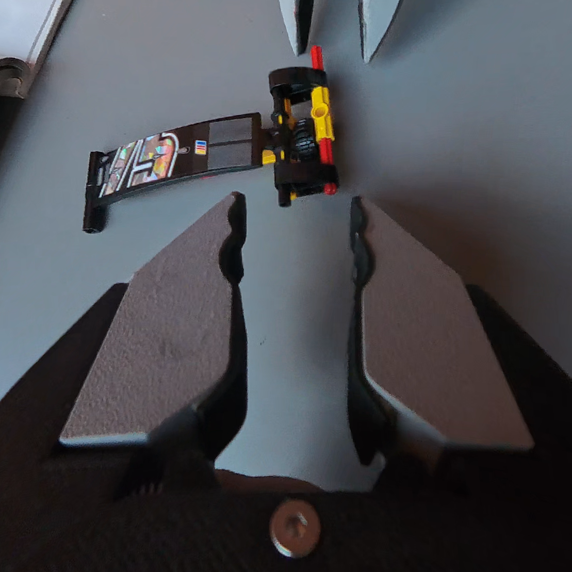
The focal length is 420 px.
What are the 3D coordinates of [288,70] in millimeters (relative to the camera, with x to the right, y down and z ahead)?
(1, -91, 163)

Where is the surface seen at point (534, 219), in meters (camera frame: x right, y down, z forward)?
(0.095, -0.027, 0.154)

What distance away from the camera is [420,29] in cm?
17.9

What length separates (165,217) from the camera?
189mm

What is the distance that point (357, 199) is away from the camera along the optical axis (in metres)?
0.12

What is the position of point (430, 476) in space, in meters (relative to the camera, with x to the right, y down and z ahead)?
(0.023, 0.029, 0.069)

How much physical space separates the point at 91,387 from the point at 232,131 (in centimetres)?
11.8

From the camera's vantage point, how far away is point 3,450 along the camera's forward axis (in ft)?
0.22

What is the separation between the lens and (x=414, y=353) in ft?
0.26

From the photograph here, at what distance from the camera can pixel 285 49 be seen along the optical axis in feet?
0.63

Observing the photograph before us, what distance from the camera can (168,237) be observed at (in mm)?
187

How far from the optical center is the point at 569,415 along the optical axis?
0.07 metres

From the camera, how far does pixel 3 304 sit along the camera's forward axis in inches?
7.80
